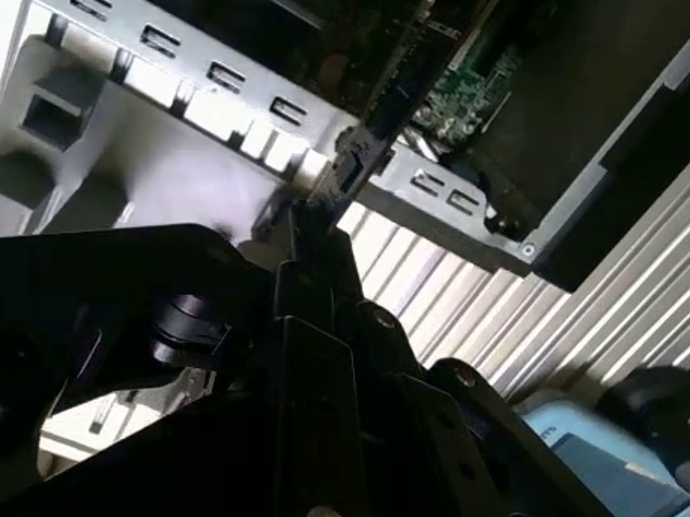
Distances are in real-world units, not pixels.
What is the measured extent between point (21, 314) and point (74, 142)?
0.297 meters

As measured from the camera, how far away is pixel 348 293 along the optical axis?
13.2 centimetres

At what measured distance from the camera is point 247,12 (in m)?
0.193

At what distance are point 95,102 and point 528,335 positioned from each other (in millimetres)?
341

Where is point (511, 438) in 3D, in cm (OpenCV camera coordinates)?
(2.8, 3.1, 10.3)

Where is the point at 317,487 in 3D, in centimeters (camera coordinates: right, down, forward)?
(-0.3, 2.6, 6.7)

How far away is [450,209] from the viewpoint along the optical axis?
21.2 centimetres

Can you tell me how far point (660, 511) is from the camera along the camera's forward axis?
1.743 feet

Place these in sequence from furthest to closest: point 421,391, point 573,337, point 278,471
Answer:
1. point 573,337
2. point 421,391
3. point 278,471

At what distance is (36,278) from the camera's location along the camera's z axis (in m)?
0.078

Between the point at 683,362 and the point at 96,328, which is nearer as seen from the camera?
the point at 96,328

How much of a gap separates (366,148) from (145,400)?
0.357m

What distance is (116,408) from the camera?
459mm

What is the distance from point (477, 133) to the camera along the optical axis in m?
0.363

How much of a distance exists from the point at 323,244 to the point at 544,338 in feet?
1.165

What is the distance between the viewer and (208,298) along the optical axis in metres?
0.099

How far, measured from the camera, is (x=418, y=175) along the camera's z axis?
206 millimetres

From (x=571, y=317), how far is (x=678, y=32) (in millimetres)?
271

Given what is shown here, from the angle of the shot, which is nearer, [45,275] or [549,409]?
[45,275]

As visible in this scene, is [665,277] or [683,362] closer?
[665,277]

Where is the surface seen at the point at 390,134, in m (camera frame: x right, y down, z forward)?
(0.011, -0.031, 0.153)

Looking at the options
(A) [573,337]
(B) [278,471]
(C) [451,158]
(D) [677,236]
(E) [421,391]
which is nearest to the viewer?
(B) [278,471]

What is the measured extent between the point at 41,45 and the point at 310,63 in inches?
6.14
